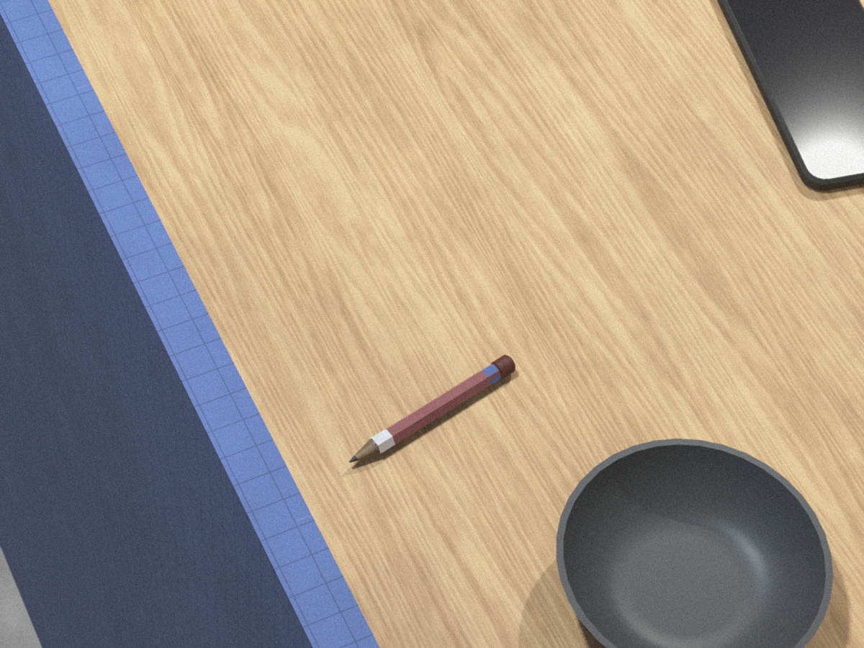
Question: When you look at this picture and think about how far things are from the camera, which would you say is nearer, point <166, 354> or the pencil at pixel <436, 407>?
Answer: Looks like point <166, 354>.

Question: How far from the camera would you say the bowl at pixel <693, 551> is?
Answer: That's 84.0cm.

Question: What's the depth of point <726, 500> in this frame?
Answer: It's 84.7cm away.

